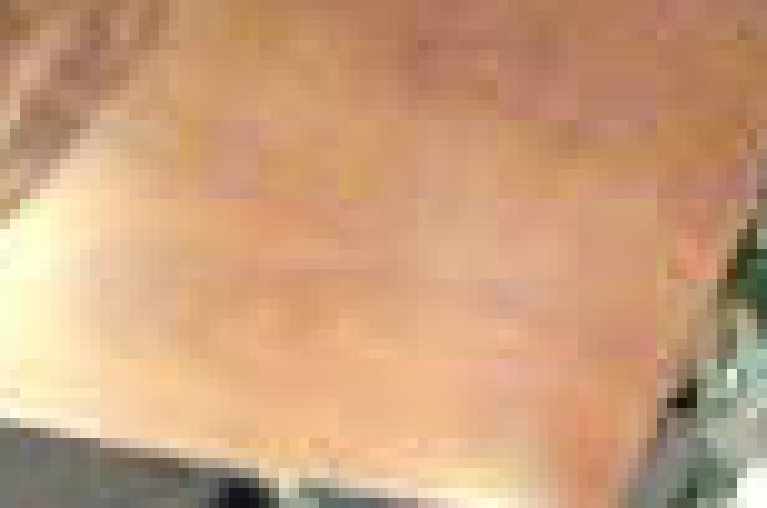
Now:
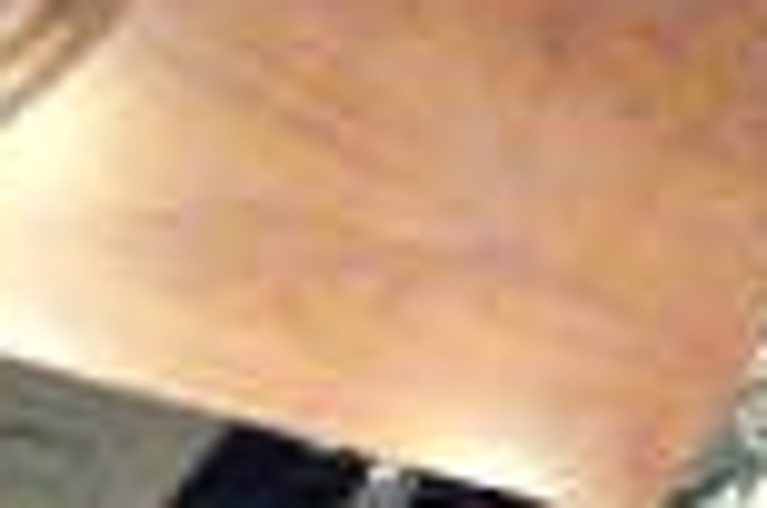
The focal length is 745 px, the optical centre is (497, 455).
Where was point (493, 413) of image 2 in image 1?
[421, 430]
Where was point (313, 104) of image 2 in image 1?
[199, 146]
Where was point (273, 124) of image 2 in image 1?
[164, 168]
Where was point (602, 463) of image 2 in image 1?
[545, 474]
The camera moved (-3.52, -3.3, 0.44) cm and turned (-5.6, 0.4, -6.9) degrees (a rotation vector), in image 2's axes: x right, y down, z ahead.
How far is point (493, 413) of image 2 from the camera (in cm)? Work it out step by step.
Match in image 1: (421, 430)
Lens distortion: small
Without the rotation = (421, 430) rotated by (5.6, -0.4, 6.9) degrees = (423, 347)
Shift in x = 423 − 493 = -70 px
Pixels from centre = 423 − 497 = -74 px
Depth = (focal length × move right − pixels from centre × move ahead) ÷ shift = (745 × (-3.52) − (-74) × 0.44) ÷ (-70) = (-2622.4 − (-32.56)) ÷ (-70) = -2589.84 ÷ (-70) = 37.0 cm
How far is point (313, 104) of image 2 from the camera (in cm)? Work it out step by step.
Match in image 1: (199, 146)
Lens distortion: too large to triangulate
Estimated depth ≈ 24.5 cm
